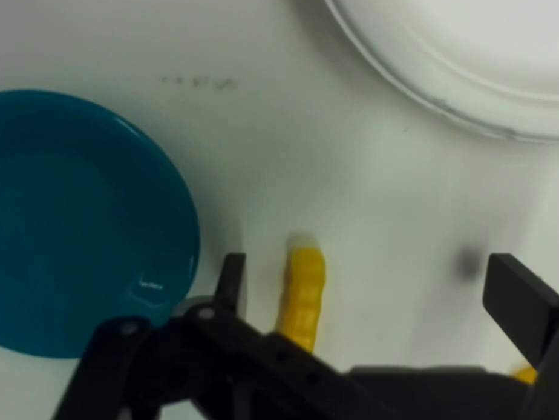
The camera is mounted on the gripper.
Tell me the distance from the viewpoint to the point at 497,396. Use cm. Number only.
8.9
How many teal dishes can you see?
I can see one teal dish.
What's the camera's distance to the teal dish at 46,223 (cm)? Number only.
15.5
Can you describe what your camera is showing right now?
I see a round teal dish on the left, part of a white round dish at the top right, and a long yellow object in the middle partly hidden by my black gripper, with another bit of yellow at the lower right.
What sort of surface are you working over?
I'm working over a plain white surface with a few small dark marks on it.
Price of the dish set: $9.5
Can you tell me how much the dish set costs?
The dish set costs $9.5.
